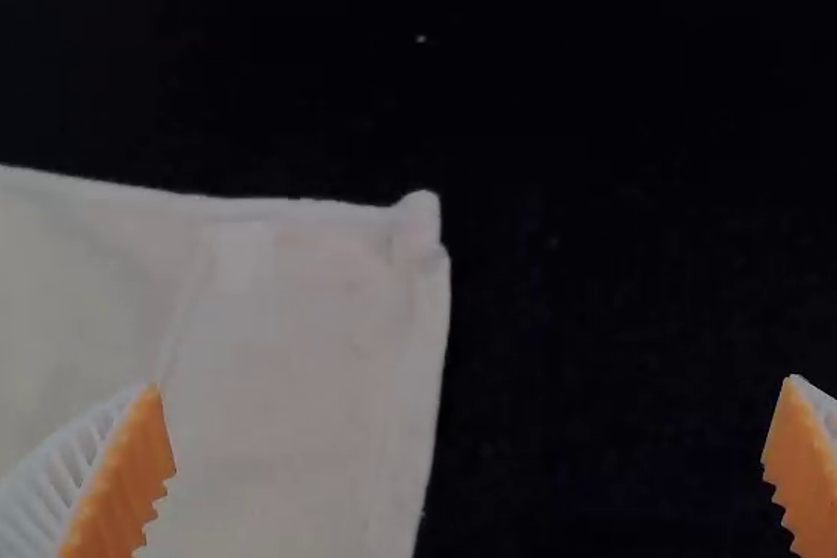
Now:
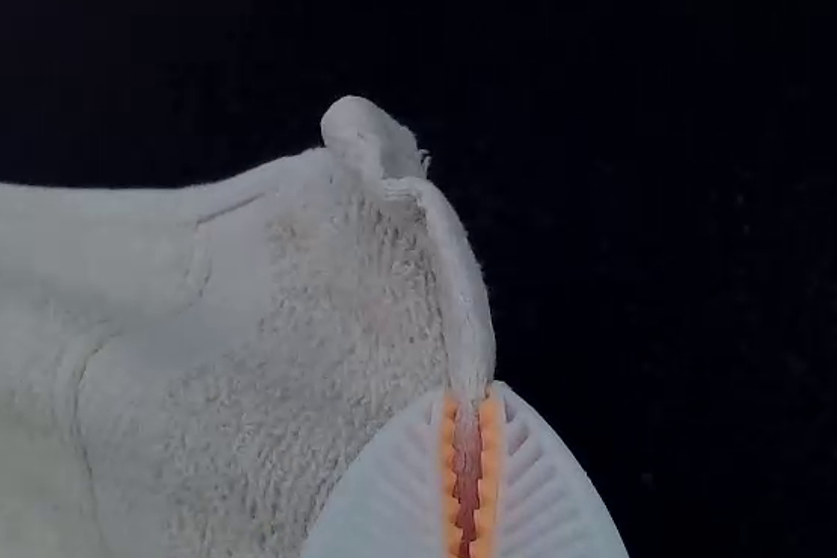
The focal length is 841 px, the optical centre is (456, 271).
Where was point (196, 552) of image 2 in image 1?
hidden
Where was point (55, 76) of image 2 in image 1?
out of view
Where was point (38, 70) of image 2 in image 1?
out of view
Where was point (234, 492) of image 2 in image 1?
hidden
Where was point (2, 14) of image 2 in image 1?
out of view
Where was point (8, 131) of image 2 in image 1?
out of view
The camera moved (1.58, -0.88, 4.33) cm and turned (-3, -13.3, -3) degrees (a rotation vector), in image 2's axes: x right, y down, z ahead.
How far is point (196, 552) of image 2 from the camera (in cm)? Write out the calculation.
Match in image 1: hidden, so can't triangulate
Depth ≈ 15.1 cm
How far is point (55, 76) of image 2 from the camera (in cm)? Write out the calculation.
Match in image 1: out of view, so can't triangulate
Depth ≈ 31.2 cm
